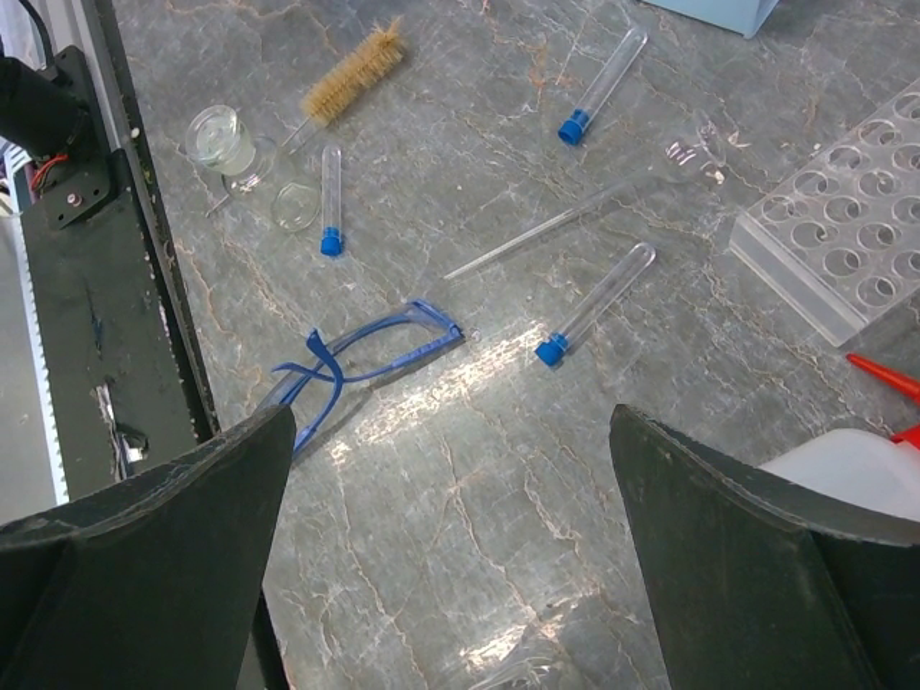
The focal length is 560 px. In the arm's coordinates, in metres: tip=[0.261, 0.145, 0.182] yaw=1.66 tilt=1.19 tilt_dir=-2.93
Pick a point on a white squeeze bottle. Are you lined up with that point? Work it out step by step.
White squeeze bottle: pixel (848, 467)
Where the gripper would land if it went straight down: (545, 474)
Gap right in the image ≈ 0.130 m
Gap up in the image ≈ -0.006 m
Image right, in the arm's axes = (cos(yaw), sin(yaw)) = (cos(1.66), sin(1.66)) = (-0.089, 0.996)
Image up, in the arm's axes = (-sin(yaw), cos(yaw)) = (-0.996, -0.089)
Move = gap right × image right + gap up × image up = 0.130 × (-0.089, 0.996) + (-0.006) × (-0.996, -0.089) = (-0.006, 0.130) m
Target = tip + move = (0.261, 0.145) + (-0.006, 0.130) = (0.255, 0.275) m
Length of the move = √((-0.006)² + 0.130²) = 0.130 m
Lined up (within 0.02 m)? 0.130 ≥ 0.02, so no
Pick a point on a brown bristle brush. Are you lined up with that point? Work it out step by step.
Brown bristle brush: pixel (352, 75)
Where the gripper would land if it went straight down: (545, 474)
Gap right in the image ≈ -0.118 m
Gap up in the image ≈ 0.283 m
Image right, in the arm's axes = (cos(yaw), sin(yaw)) = (cos(1.66), sin(1.66)) = (-0.089, 0.996)
Image up, in the arm's axes = (-sin(yaw), cos(yaw)) = (-0.996, -0.089)
Move = gap right × image right + gap up × image up = -0.118 × (-0.089, 0.996) + 0.283 × (-0.996, -0.089) = (-0.271, -0.143) m
Target = tip + move = (0.261, 0.145) + (-0.271, -0.143) = (-0.010, 0.002) m
Length of the move = √((-0.271)² + (-0.143)²) = 0.306 m
Lined up (within 0.02 m)? 0.306 ≥ 0.02, so no
